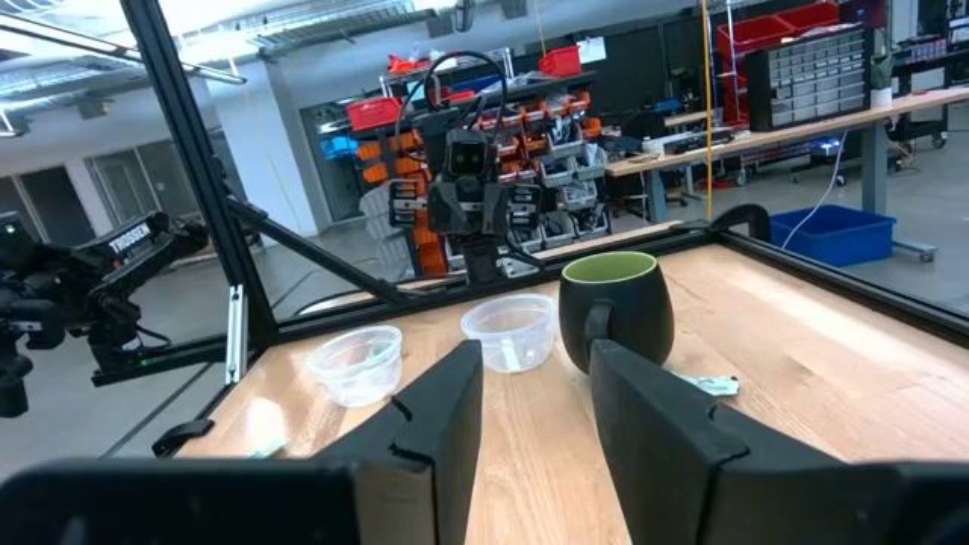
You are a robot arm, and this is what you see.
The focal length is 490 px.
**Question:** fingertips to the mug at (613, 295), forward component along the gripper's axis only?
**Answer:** 9.9 inches ahead.

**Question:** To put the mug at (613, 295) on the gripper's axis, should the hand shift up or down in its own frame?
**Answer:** Move the gripper down.

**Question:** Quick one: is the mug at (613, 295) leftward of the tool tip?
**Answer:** no

